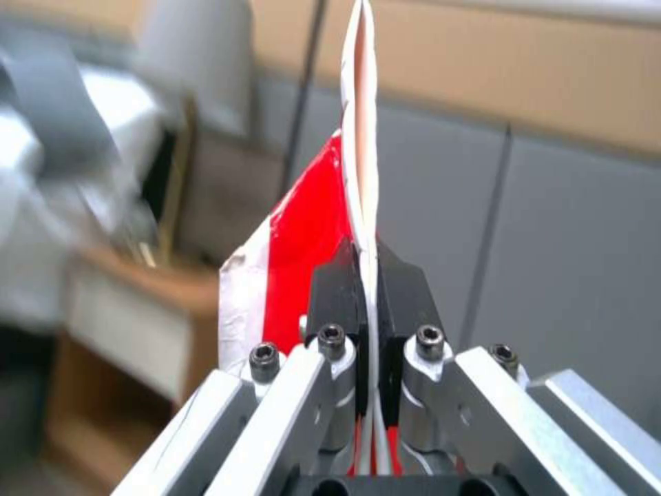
Query: I'd like the distance from the camera to the point at (235,240). [cm] Number only.
Result: 102.5
Query: What's the length of the vector from the point at (508,200) to the point at (295,40) (cm)? Number only.
Result: 68.8
Query: Tell me the distance from the viewpoint to the point at (508,200). [cm] Number only.
Result: 77.6
Query: Looking at this photo, what's the depth of the point at (473,204) (cm)? Number only.
Result: 80.3
Query: Estimate the camera's range to the point at (633,391). [cm] Number only.
Result: 70.2
Query: How far away from the viewer does the point at (390,235) sit (cm)? Number only.
Result: 87.3
Query: Estimate how far from the lens the point at (582,257) is. [cm] Number only.
Result: 72.9
Query: Would the point at (295,40) be more than 160 centimeters from the camera in this shot? (Y/N)
Result: N
